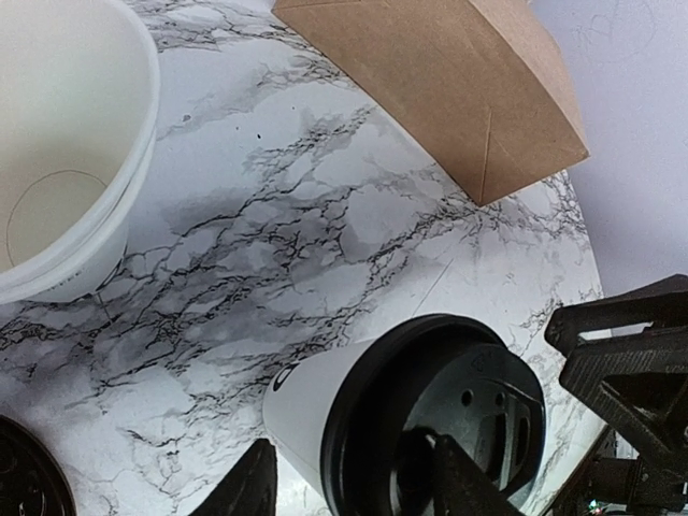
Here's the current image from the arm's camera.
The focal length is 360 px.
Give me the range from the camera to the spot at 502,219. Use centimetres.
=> about 34.1cm
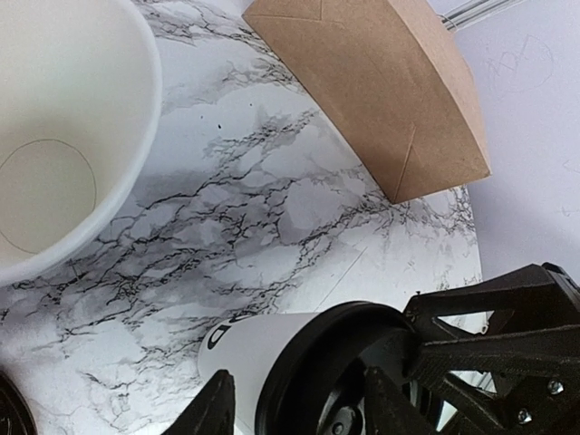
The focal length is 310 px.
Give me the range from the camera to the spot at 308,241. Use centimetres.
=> about 25.0cm
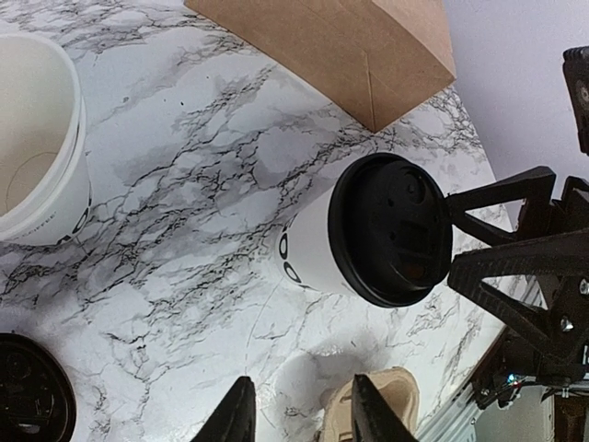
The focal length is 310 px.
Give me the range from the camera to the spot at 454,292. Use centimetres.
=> about 35.3cm
